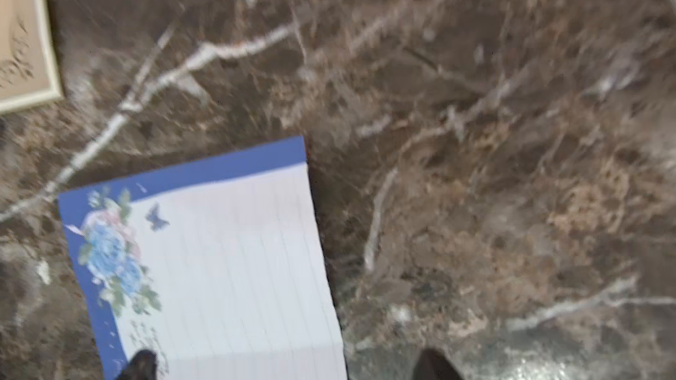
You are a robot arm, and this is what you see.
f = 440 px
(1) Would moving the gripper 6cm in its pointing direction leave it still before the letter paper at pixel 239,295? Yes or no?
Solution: Yes.
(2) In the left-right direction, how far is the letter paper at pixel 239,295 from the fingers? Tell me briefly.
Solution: Close to 2.1cm to the left.
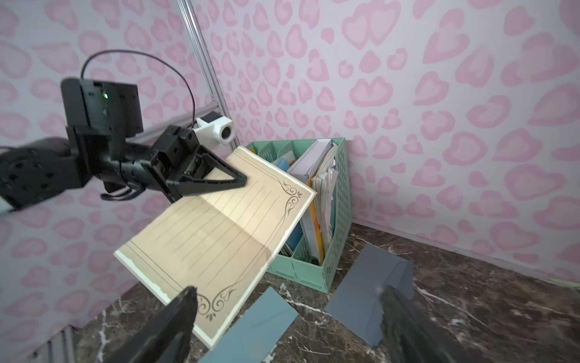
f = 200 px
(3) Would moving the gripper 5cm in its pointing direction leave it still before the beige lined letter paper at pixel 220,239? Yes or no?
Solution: Yes.
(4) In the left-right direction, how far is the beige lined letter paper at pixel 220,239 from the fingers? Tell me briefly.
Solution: Close to 7.8cm to the left.
